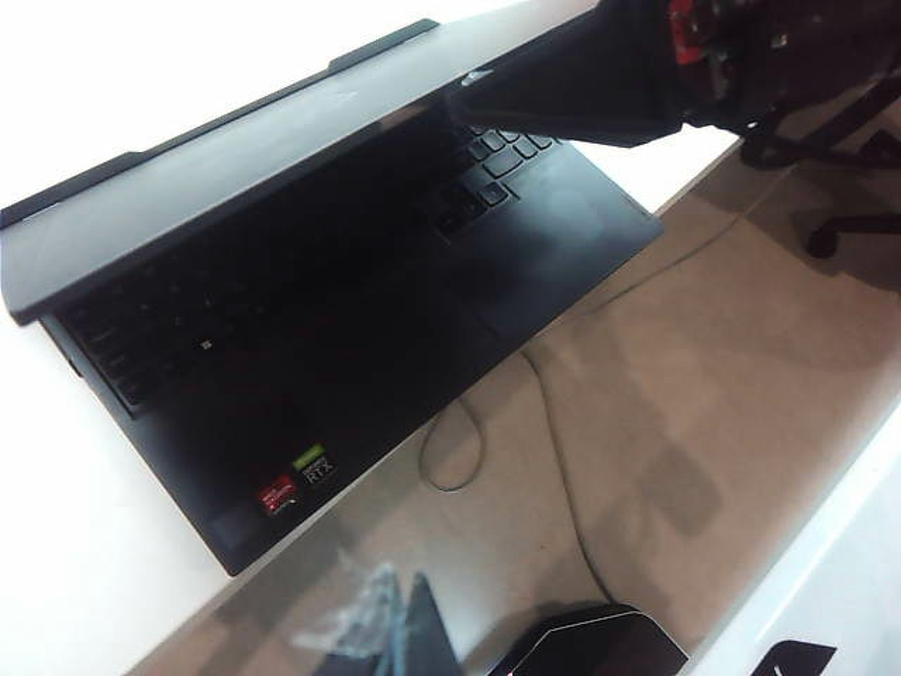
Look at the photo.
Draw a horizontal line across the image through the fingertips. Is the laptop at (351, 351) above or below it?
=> The laptop at (351, 351) appears above the fingertips in the image.
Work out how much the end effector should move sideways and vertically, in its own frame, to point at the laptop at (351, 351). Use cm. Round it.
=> Move 6 cm left and 11 cm down.
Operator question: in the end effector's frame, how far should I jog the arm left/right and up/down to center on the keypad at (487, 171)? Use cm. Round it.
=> Shift 2 cm right and 4 cm down.
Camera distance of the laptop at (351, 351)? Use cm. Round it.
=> 37 cm, roughly.
